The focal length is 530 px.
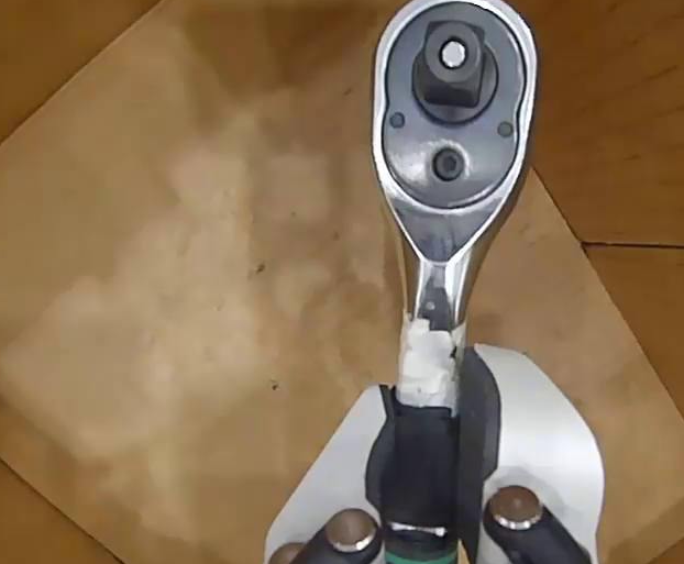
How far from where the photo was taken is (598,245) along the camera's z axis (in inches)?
7.19

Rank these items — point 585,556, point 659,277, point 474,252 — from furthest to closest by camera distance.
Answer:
1. point 659,277
2. point 474,252
3. point 585,556

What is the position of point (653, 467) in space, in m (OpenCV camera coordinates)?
(0.139, 0.085, 0.212)

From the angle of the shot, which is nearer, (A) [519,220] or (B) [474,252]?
(B) [474,252]

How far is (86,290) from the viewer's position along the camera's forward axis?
20.3 centimetres

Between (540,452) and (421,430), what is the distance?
0.031m

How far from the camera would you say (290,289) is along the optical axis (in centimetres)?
20.3

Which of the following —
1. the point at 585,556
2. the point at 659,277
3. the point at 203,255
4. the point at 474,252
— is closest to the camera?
the point at 585,556

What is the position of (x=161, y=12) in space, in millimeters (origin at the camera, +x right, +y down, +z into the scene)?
(-56, -83, 192)

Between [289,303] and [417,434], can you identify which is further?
[289,303]

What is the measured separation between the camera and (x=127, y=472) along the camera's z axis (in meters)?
0.208

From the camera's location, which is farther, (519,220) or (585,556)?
(519,220)

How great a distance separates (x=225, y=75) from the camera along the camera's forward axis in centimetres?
19.5

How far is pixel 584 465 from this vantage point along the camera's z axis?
3.15 inches

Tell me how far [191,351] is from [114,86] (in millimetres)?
90

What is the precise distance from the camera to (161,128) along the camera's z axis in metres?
0.198

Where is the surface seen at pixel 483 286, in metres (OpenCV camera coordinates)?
(0.053, 0.004, 0.201)

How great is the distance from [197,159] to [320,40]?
0.188 ft

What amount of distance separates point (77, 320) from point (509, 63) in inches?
6.82

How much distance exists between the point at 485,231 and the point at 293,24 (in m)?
0.128

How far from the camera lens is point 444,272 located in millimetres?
102

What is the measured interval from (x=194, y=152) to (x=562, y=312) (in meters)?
0.146

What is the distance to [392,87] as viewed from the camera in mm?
93
